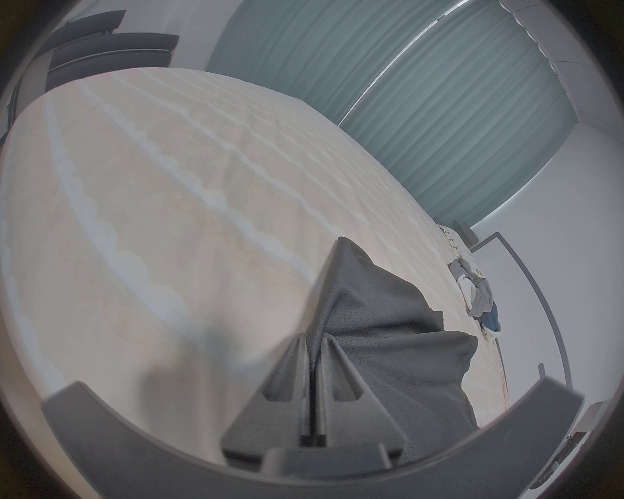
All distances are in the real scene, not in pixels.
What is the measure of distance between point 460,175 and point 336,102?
130.1cm

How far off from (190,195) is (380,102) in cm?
164.0

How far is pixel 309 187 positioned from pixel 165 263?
0.590 feet

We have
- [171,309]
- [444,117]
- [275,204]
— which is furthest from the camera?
[444,117]

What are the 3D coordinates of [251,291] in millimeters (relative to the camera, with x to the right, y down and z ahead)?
(-36, 25, 97)

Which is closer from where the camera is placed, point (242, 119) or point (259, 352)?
point (259, 352)

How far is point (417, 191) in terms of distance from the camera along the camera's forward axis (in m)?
1.412

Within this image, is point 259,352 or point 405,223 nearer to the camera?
point 259,352

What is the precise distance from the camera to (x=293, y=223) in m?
0.155

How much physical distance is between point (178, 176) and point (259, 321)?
124mm

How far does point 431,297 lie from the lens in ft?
0.879

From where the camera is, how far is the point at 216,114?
189 millimetres

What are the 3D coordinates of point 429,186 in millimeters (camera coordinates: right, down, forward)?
(1123, -600, 1350)

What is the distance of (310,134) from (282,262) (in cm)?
41.8

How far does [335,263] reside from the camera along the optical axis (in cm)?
15.0

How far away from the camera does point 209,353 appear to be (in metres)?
0.065

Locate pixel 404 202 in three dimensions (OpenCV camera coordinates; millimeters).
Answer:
(389, -197, 635)

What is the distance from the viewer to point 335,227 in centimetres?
19.4

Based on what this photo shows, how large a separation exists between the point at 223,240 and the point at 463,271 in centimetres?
74.6

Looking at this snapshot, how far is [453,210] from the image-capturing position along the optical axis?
4.610 feet

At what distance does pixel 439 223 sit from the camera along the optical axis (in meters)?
1.512

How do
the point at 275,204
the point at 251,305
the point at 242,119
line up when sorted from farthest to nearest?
the point at 242,119 → the point at 275,204 → the point at 251,305

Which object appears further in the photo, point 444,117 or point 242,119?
point 444,117
